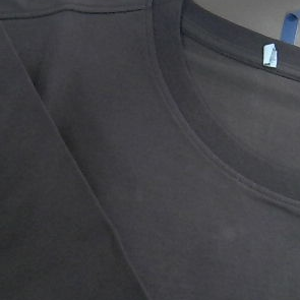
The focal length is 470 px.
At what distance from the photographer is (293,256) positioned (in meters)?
0.259

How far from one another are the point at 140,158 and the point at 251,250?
76 millimetres

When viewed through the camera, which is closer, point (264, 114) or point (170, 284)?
point (170, 284)

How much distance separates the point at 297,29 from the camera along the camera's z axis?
31.2 centimetres

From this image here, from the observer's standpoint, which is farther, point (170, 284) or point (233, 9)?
point (233, 9)

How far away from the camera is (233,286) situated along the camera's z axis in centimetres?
24.2

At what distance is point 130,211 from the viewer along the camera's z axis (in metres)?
0.236

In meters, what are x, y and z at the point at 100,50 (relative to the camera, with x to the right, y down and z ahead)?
(-0.027, -0.055, 0.258)

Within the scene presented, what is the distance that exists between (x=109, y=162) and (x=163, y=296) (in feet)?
0.230

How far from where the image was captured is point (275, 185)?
0.268 m

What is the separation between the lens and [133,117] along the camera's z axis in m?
0.252

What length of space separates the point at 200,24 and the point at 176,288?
154 mm

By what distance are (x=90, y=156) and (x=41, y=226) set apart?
0.139 ft

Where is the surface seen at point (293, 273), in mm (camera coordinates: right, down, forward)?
(76, 66, 256)

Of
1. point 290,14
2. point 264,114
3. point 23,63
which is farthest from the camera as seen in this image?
point 290,14

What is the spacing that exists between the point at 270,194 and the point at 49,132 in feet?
0.411

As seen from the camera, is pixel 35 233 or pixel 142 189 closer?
pixel 35 233

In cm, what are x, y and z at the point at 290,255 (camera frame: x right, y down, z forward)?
(7.5, 5.7, 25.8)

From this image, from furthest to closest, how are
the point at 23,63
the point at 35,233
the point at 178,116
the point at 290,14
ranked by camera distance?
1. the point at 290,14
2. the point at 178,116
3. the point at 23,63
4. the point at 35,233

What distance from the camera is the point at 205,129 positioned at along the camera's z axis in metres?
0.265

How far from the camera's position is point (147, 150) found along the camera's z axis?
0.817 feet

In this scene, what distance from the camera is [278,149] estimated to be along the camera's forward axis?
278 millimetres

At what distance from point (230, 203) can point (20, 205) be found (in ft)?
0.359
